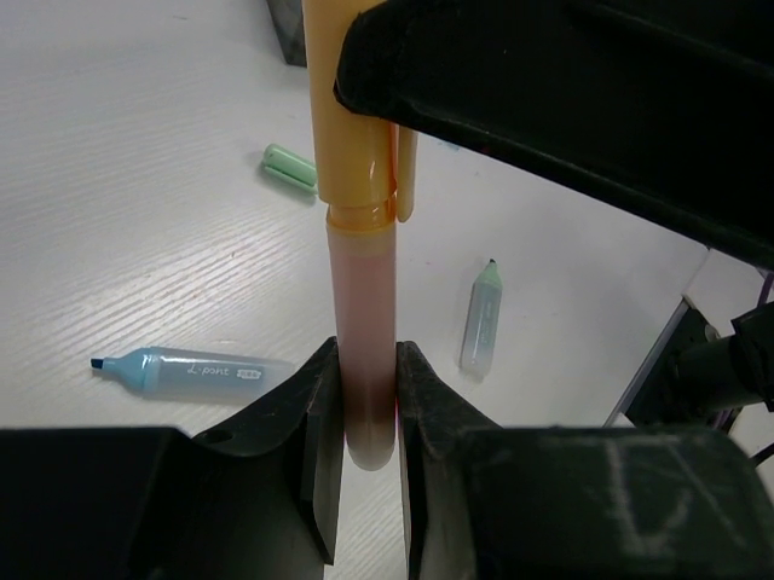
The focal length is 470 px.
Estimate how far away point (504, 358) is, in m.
0.37
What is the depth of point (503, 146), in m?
0.07
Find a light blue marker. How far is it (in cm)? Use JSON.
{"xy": [154, 371], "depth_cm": 24.0}
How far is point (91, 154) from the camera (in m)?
0.28
